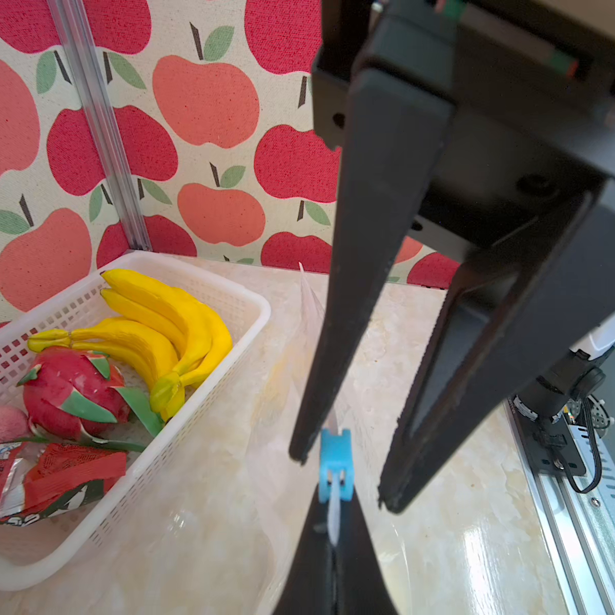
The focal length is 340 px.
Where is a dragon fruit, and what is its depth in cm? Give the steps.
Position in the image: (73, 400)
Edge pixels: (61, 347), (85, 432)
Size in the image = √((85 − 61)² + (432 − 347)²) = 88 px
Real size ≈ 10.0 cm
Depth = focal length × real size / size in the image = 340 × 10.0 / 88 = 38.6 cm
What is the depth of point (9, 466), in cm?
28.2
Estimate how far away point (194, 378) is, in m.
0.41
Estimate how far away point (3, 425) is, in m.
0.36
